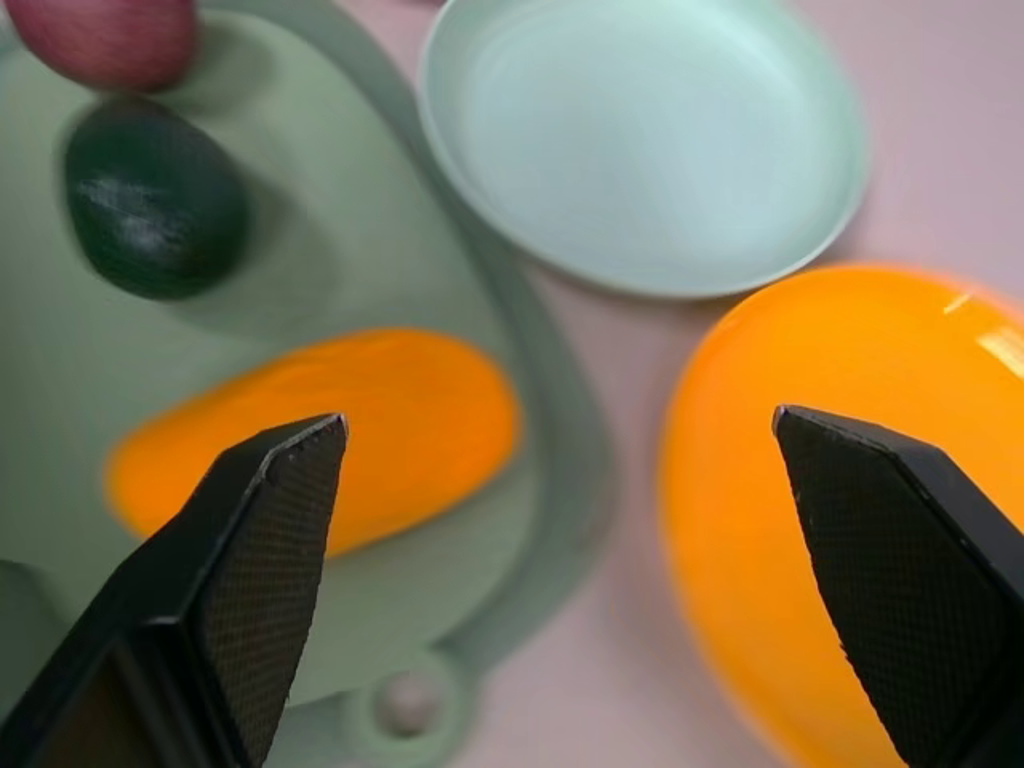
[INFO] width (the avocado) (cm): 6.3
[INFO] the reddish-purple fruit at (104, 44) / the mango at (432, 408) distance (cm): 18.2
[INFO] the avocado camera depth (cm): 18.9
